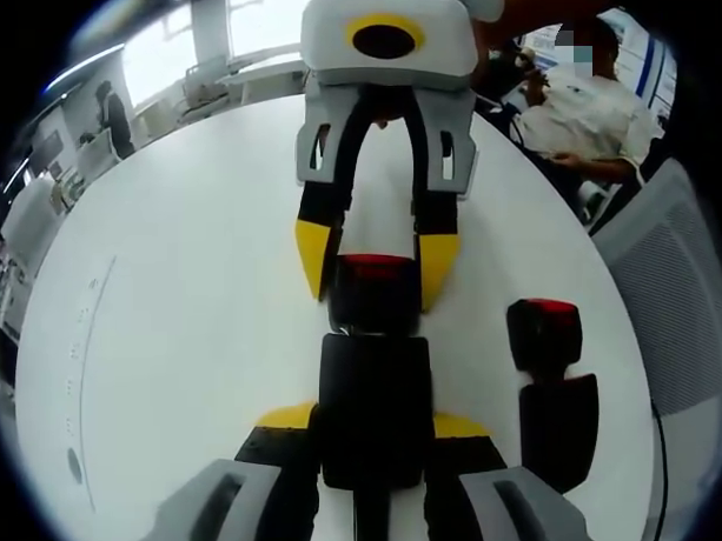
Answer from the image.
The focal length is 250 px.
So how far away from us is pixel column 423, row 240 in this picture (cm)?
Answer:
approx. 13.0cm
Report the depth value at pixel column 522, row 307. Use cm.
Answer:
approx. 13.1cm
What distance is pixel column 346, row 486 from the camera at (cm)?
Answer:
approx. 7.7cm
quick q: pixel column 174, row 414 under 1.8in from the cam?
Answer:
no
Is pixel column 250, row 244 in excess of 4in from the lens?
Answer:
yes
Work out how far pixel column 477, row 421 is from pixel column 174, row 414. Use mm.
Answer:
approx. 197mm
